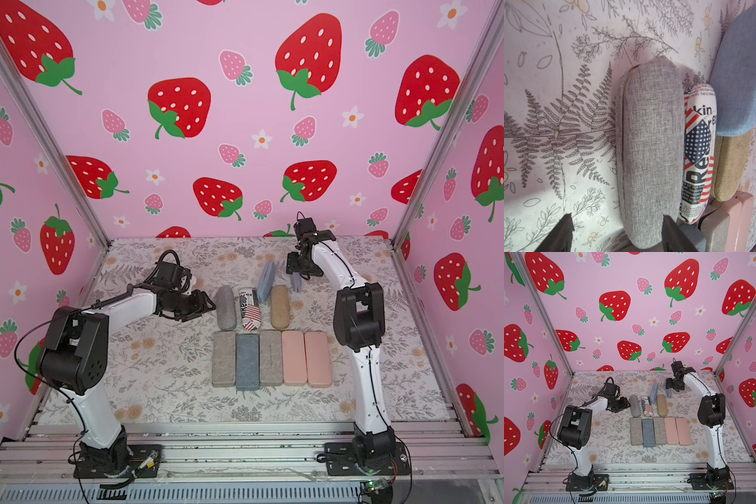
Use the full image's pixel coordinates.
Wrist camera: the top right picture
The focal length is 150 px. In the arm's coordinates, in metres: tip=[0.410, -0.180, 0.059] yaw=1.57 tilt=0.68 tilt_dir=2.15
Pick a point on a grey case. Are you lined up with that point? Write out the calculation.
Grey case: pixel (650, 148)
Going straight down, the gripper lands at: (592, 190)
Gap right in the image ≈ 0.038 m
Gap up in the image ≈ 0.037 m
Image right, in the arm's axes = (cos(yaw), sin(yaw)) = (cos(1.57), sin(1.57)) = (0.001, 1.000)
Image up, in the arm's axes = (-sin(yaw), cos(yaw)) = (-1.000, 0.001)
Move = gap right · image right + gap up · image up = 0.038 · (0.001, 1.000) + 0.037 · (-1.000, 0.001) = (-0.037, 0.038) m
Goal = tip + move = (0.410, -0.180) + (-0.037, 0.038) = (0.373, -0.142) m
Length of the move = √((-0.037)² + 0.038²) = 0.053 m
Lined up (within 0.02 m)? 0.053 ≥ 0.02, so no
